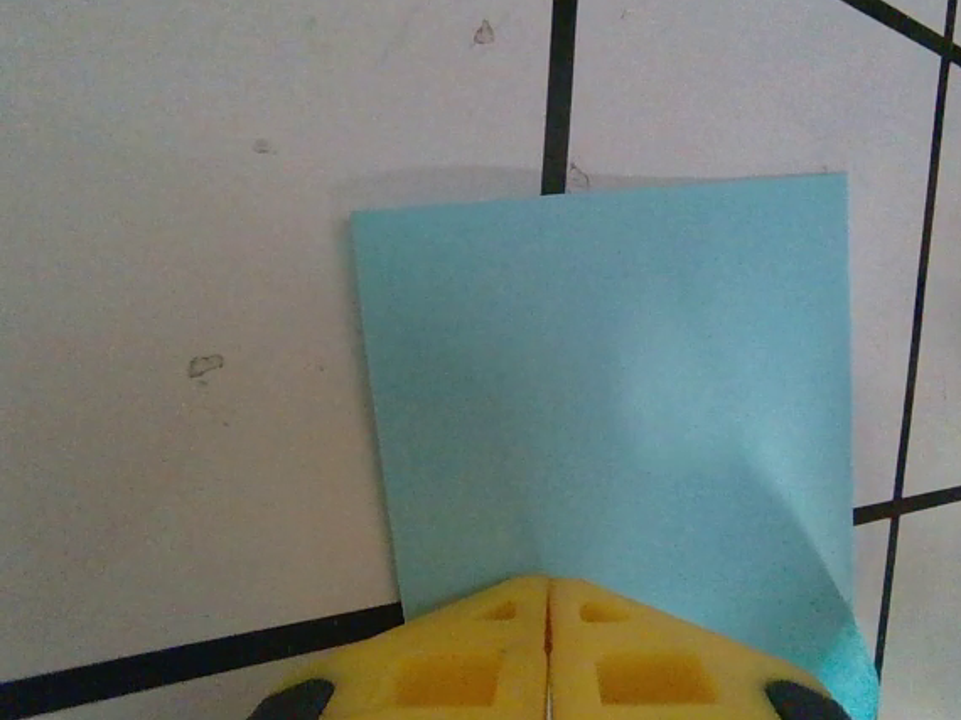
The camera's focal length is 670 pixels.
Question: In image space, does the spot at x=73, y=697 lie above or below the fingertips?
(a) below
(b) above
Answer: (a)

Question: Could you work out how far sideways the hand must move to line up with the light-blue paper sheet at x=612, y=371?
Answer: 0.4 in to the right

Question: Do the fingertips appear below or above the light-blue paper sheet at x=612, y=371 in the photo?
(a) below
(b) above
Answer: (a)

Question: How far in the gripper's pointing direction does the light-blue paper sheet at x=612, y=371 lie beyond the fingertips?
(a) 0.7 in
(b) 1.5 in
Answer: (a)

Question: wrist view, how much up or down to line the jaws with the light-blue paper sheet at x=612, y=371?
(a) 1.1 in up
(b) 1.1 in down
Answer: (a)

